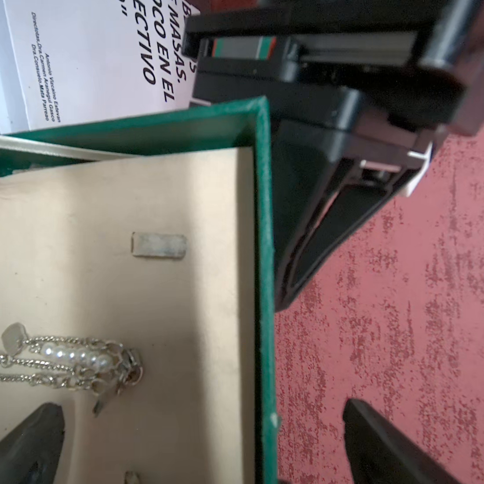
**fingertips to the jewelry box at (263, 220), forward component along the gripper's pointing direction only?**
15 millimetres forward.

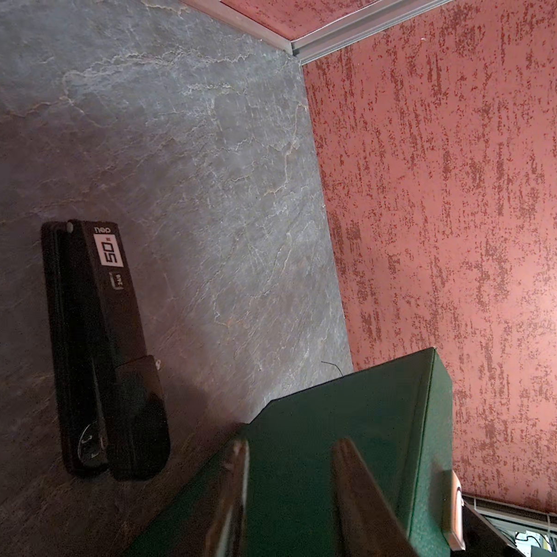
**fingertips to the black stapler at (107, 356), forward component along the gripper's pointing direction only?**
76 millimetres forward.

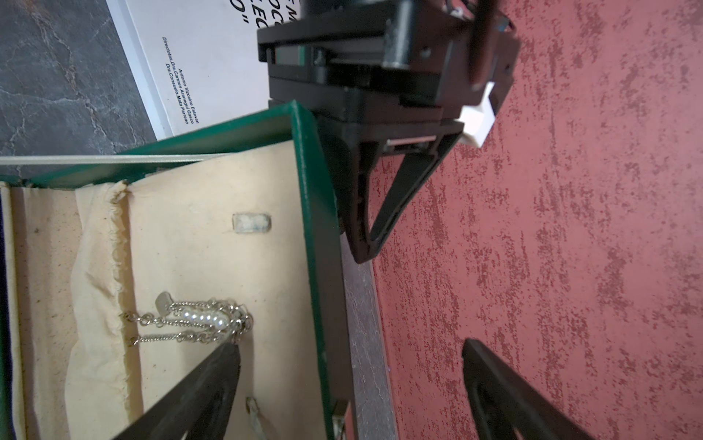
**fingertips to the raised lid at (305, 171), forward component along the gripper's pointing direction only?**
17 millimetres forward.

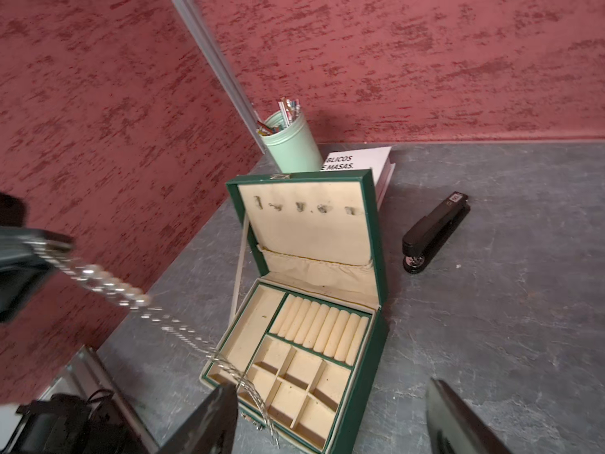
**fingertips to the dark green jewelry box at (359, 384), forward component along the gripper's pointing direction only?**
166 millimetres forward.

